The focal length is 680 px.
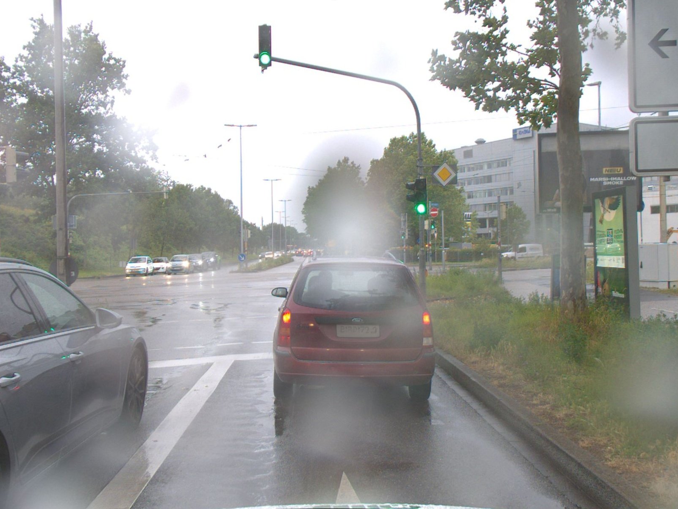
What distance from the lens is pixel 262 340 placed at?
6369 millimetres

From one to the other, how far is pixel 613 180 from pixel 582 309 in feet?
12.5

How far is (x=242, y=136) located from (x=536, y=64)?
4484cm

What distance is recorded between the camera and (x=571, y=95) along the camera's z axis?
646 cm

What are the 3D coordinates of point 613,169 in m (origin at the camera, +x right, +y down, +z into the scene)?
(2.55, -0.75, 6.38)

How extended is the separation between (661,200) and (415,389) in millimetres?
29722

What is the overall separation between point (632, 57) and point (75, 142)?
63.3 metres

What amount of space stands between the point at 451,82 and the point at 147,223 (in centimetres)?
6848

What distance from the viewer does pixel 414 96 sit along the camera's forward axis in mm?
16139

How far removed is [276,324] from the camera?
6.48m

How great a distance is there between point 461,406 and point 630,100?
314cm

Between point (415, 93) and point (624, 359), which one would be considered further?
point (415, 93)

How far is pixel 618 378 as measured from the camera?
6.78 metres

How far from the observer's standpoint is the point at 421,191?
16.2 meters

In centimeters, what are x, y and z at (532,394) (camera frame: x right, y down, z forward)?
(191, 132, 678)

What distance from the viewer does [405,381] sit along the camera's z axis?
640cm

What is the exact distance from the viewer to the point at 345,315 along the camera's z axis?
643cm

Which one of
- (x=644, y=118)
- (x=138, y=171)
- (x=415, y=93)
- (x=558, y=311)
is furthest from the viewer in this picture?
(x=138, y=171)

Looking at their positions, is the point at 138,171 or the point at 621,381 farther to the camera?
the point at 138,171

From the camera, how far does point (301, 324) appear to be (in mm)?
6467

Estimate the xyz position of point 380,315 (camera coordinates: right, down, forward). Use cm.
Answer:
(39, 55, 646)

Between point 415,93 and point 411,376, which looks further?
point 415,93

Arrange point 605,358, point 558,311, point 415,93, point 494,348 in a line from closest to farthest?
1. point 605,358
2. point 494,348
3. point 558,311
4. point 415,93
